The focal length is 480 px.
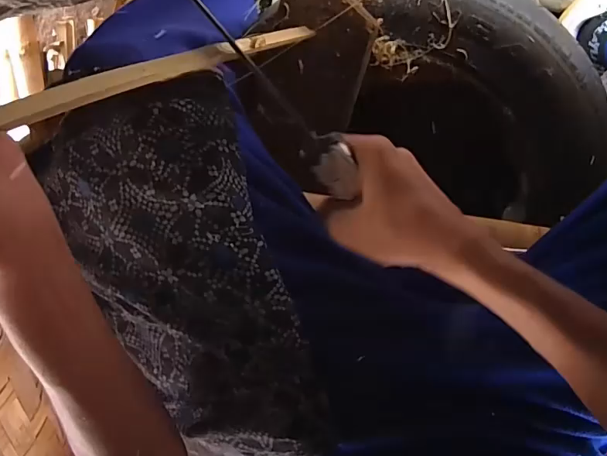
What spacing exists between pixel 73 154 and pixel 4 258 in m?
0.191

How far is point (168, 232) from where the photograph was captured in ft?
1.040

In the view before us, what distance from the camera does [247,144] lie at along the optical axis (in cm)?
41.3

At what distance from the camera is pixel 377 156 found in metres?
0.315

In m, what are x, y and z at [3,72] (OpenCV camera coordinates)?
(-0.811, -0.383, 1.039)

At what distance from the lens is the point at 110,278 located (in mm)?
340

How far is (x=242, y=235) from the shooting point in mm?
316

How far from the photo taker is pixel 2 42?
987mm

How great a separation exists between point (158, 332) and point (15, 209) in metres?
0.205

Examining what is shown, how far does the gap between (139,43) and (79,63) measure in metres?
0.066

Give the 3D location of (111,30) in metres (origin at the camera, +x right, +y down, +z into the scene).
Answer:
(-0.192, -0.190, 0.413)

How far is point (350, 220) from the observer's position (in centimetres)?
31.2

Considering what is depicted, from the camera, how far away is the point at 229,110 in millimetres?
354

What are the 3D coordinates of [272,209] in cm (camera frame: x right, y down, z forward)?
(-2.5, -1.5, 38.6)

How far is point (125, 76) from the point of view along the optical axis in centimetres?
25.5

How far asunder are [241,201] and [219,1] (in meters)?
0.327
